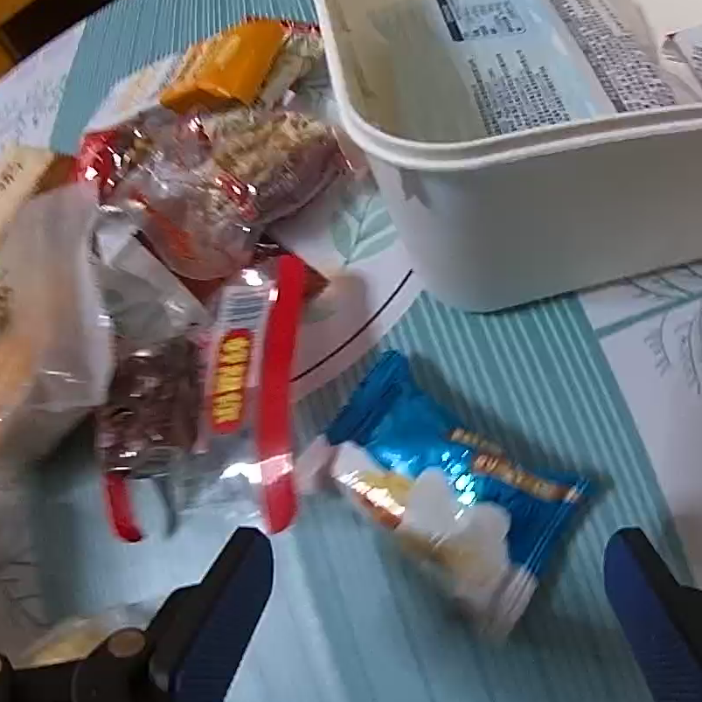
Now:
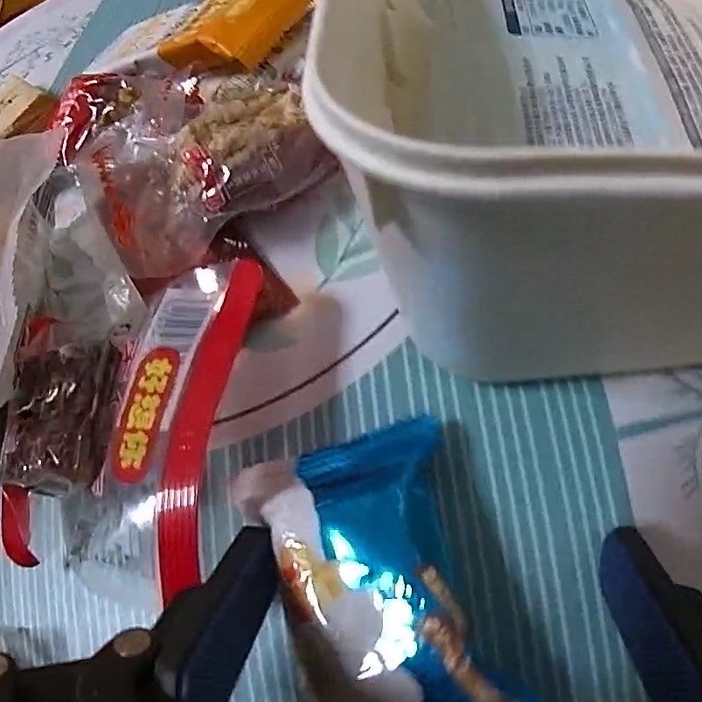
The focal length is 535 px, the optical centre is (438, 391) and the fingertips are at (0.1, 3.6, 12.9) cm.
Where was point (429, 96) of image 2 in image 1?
[400, 103]
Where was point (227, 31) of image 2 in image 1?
[222, 76]
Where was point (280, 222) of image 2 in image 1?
[298, 224]
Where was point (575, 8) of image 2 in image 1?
[503, 8]
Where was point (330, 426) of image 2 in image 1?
[374, 370]
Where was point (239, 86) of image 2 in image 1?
[237, 120]
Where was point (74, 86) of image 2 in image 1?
[90, 141]
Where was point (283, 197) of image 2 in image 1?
[301, 202]
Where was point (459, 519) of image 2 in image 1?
[489, 419]
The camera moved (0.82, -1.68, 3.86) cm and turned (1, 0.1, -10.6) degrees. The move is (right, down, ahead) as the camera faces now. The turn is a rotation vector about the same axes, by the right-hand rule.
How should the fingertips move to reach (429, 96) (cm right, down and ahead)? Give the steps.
Match in image 1: (400, 103)
Lens distortion: too large to triangulate
Estimated depth: about 14.0 cm
Right of the camera: about -0.3 cm
Down from the camera: about -8.7 cm
From the fingertips = (right, down, depth) - fingertips = (-0.3, -8.7, 14.0) - (0.1, 3.6, 12.9) = (-0.4, -12.3, 1.1) cm
Is that point where the fingertips would close? no
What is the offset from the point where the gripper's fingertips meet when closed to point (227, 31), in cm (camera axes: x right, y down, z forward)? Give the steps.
Match in image 1: (222, 76)
Lens distortion: too large to triangulate
Estimated depth: about 14.5 cm
Right of the camera: about -7.4 cm
Down from the camera: about -12.6 cm
From the fingertips = (right, down, depth) - fingertips = (-7.4, -12.6, 14.5) - (0.1, 3.6, 12.9) = (-7.5, -16.2, 1.6) cm
Is that point where the fingertips would close? no
